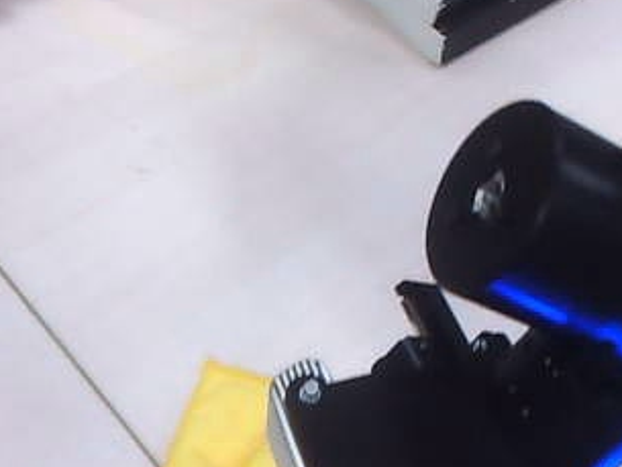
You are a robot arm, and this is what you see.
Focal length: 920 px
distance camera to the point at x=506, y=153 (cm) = 26.8
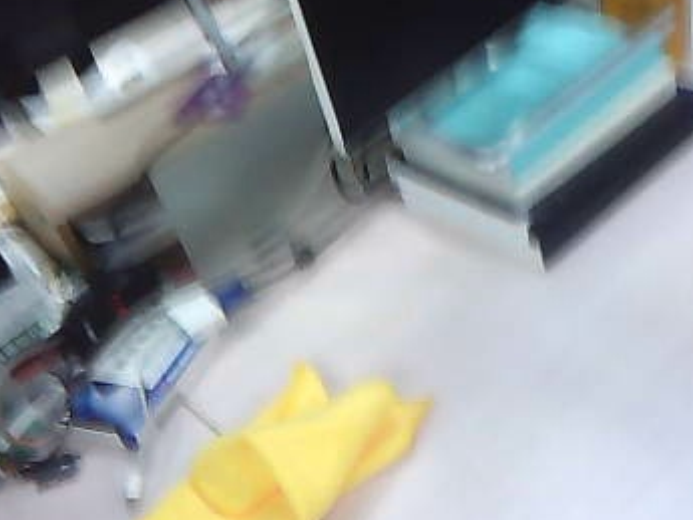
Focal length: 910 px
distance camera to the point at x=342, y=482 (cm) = 71.0
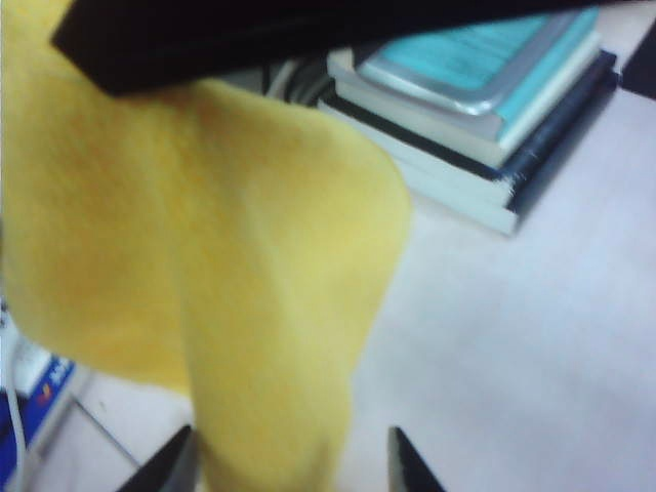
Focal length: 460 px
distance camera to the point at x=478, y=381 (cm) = 33.3
